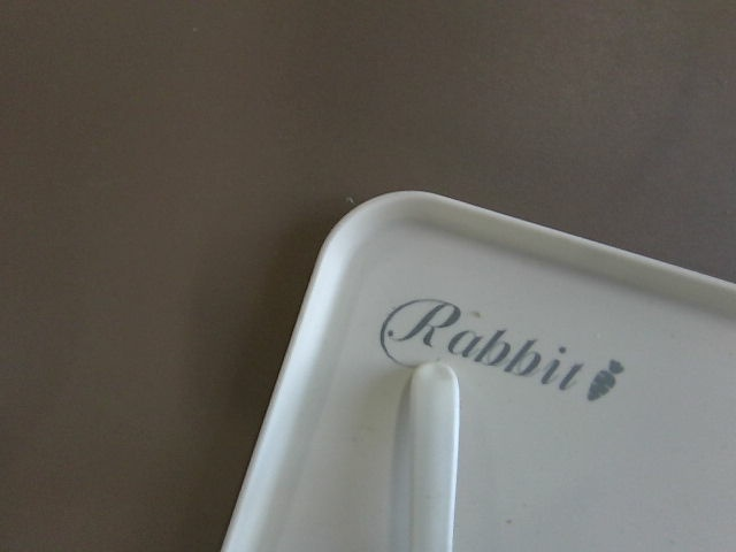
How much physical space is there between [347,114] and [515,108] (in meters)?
0.066

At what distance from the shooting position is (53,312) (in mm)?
214

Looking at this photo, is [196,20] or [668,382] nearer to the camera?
[668,382]

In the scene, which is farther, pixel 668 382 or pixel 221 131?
pixel 221 131

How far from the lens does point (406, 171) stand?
0.208 metres

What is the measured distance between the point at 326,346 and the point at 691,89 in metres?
0.170

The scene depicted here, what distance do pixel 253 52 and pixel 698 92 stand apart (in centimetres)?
17.5

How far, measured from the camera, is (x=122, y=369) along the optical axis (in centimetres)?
20.9

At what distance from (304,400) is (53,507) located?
10.9 cm

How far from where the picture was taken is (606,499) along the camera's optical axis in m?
0.189

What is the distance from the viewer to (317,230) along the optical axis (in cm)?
20.8

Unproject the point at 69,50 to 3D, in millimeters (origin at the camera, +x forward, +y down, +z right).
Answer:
(223, -94, -126)

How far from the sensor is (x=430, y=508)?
19.0cm

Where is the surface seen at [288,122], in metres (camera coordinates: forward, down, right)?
(0.213, -0.061, -0.033)

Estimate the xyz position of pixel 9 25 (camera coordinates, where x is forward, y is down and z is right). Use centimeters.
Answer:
(22.6, -10.7, -15.4)

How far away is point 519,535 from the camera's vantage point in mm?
190

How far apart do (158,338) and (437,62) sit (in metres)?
0.155

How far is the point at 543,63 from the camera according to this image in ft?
0.681

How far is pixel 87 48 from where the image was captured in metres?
0.222

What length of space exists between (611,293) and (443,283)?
0.061 meters

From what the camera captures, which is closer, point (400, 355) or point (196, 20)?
point (400, 355)
